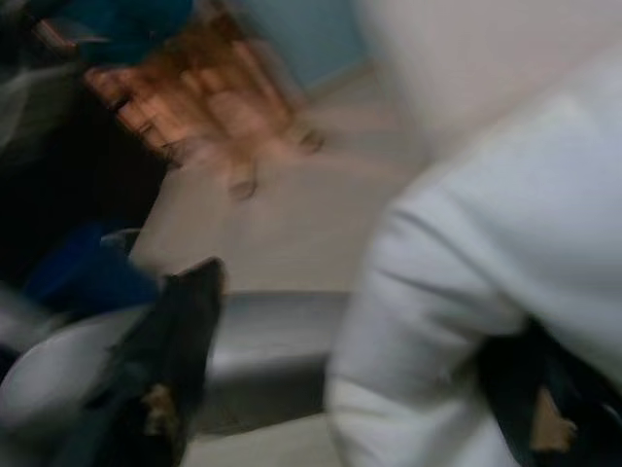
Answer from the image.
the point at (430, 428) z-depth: 0.085 m
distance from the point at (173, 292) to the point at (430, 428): 0.063 m
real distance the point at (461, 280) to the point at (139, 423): 0.060 m
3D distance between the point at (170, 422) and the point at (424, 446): 0.053 m
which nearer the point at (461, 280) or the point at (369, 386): the point at (461, 280)
